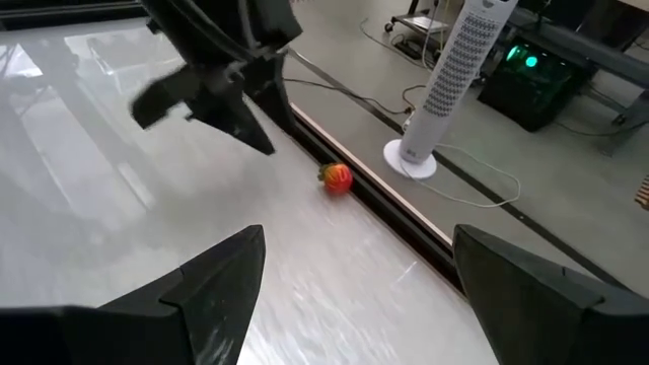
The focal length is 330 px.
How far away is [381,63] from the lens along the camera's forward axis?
2583mm

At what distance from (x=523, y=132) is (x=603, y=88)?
104.4cm

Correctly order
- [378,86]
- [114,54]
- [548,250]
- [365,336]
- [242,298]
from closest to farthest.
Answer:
[242,298] < [365,336] < [114,54] < [548,250] < [378,86]

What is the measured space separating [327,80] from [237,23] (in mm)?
2067

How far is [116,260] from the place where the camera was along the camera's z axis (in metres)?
0.261

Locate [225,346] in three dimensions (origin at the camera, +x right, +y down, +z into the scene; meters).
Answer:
(-0.024, 0.038, 0.077)

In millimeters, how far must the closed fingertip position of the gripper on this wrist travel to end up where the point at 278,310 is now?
179

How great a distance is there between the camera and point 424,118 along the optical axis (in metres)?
1.542

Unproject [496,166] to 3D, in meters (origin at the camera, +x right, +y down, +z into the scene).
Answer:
(1.005, -0.116, 1.957)

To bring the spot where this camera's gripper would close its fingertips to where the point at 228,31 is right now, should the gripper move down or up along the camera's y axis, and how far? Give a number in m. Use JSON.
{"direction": "up", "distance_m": 0.144}

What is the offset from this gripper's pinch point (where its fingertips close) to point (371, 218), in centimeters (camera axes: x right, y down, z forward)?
(3.5, 1.5, 23.6)

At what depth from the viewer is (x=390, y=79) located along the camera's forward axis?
2.428m

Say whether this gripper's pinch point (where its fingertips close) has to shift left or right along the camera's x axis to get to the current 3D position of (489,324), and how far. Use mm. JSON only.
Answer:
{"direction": "right", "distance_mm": 32}

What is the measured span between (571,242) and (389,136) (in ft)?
3.553

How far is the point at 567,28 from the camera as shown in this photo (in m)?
2.221

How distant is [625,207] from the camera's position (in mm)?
1921

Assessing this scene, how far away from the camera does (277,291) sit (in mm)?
272

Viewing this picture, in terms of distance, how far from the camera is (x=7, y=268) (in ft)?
0.792

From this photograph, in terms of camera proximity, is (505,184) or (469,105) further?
(469,105)

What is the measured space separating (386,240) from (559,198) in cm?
199.1

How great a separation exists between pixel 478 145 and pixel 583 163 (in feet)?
2.502

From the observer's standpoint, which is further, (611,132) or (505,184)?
(611,132)

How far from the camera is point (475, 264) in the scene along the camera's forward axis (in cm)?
9.2

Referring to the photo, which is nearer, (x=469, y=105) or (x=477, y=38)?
(x=477, y=38)

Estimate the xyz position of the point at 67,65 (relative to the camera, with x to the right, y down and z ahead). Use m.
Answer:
(-0.332, -0.154, 0.415)

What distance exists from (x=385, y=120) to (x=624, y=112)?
191.7 centimetres

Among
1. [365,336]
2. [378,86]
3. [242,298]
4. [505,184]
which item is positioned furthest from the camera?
[378,86]
